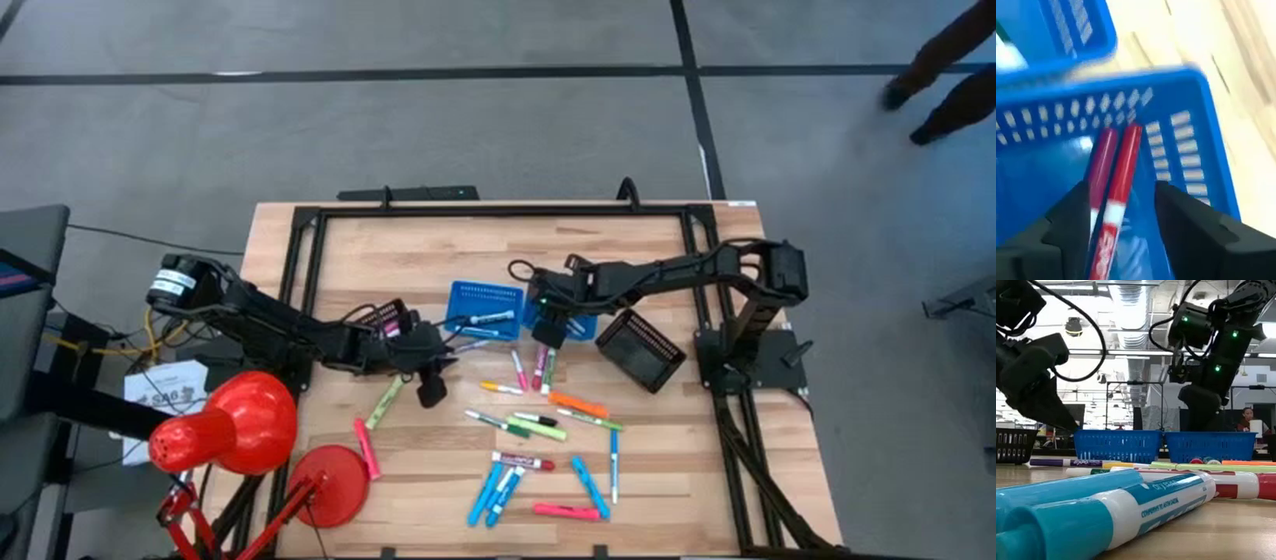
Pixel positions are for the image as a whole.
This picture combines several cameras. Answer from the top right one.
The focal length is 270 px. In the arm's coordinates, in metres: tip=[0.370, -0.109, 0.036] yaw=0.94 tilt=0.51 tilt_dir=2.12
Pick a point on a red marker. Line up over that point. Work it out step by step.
Red marker: pixel (1115, 192)
Going straight down, the gripper lands at: (1102, 185)
Error right in the picture ≈ 0.007 m
Error up in the picture ≈ -0.003 m
Picture right, in the arm's axes = (cos(yaw), sin(yaw)) = (cos(0.94), sin(0.94)) = (0.590, 0.808)
Picture up, in the arm's axes = (-sin(yaw), cos(yaw)) = (-0.808, 0.590)
Move = error right * picture right + error up * picture up = 0.007 * (0.590, 0.808) + (-0.003) * (-0.808, 0.590) = (0.007, 0.004) m
Goal = tip + move = (0.370, -0.109) + (0.007, 0.004) = (0.377, -0.105) m
Length of the move = sqrt(0.007^2 + 0.004^2) = 0.008 m
Lined up before moving (within 0.02 m)? 0.008 < 0.02, so yes
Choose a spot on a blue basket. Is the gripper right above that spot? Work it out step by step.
Blue basket: pixel (1194, 118)
Going straight down, the gripper lands at: (1102, 185)
Error right in the picture ≈ 0.034 m
Error up in the picture ≈ 0.031 m
Picture right, in the arm's axes = (cos(yaw), sin(yaw)) = (cos(0.94), sin(0.94)) = (0.590, 0.808)
Picture up, in the arm's axes = (-sin(yaw), cos(yaw)) = (-0.808, 0.590)
Move = error right * picture right + error up * picture up = 0.034 * (0.590, 0.808) + 0.031 * (-0.808, 0.590) = (-0.005, 0.046) m
Goal = tip + move = (0.370, -0.109) + (-0.005, 0.046) = (0.365, -0.063) m
Length of the move = sqrt((-0.005)^2 + 0.046^2) = 0.046 m
Lined up (within 0.02 m)? 0.046 >= 0.02, so no
